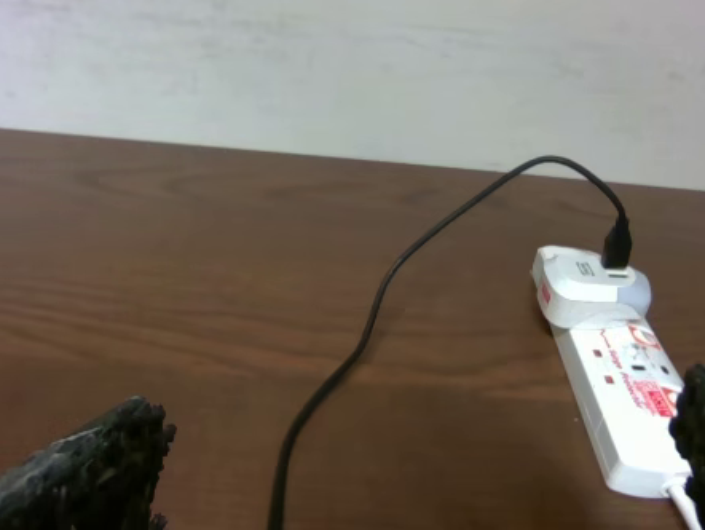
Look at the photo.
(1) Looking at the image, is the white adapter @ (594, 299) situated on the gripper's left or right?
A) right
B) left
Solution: A) right
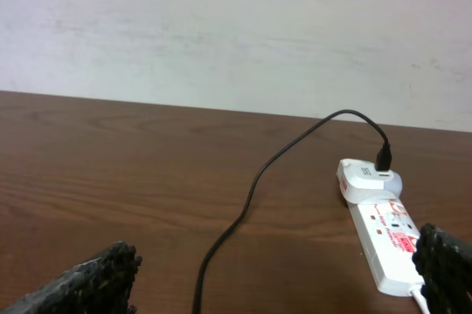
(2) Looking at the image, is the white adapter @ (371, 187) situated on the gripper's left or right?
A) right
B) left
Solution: A) right
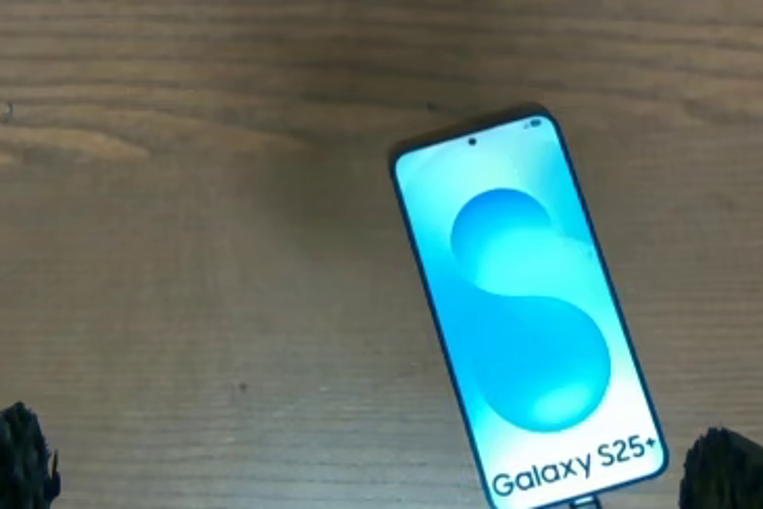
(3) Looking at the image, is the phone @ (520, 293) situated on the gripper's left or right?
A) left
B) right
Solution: B) right
